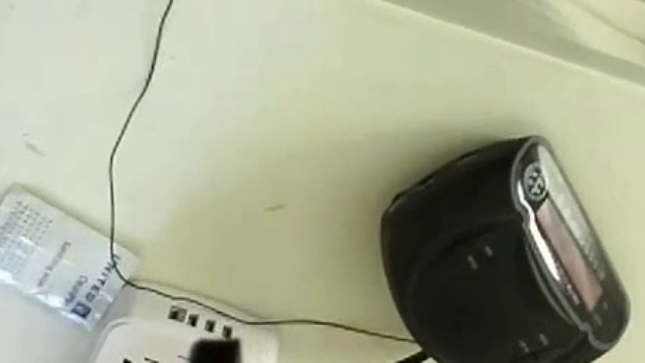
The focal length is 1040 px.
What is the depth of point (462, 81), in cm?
52.1
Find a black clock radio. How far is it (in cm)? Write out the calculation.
Position in the image: (512, 299)
Opposite edges: (402, 321), (591, 226)
Apparent span = sqrt((591 - 402)^2 + (321 - 226)^2) = 212 px
Real span: about 10.9 cm
Depth = focal length * real span / apparent span = 1040 * 10.9 / 212 = 53.5 cm
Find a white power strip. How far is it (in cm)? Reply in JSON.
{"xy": [159, 328], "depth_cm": 55.7}
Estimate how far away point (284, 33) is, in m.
0.51
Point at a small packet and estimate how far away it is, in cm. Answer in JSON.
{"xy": [38, 254], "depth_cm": 57.9}
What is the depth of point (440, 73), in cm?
52.0
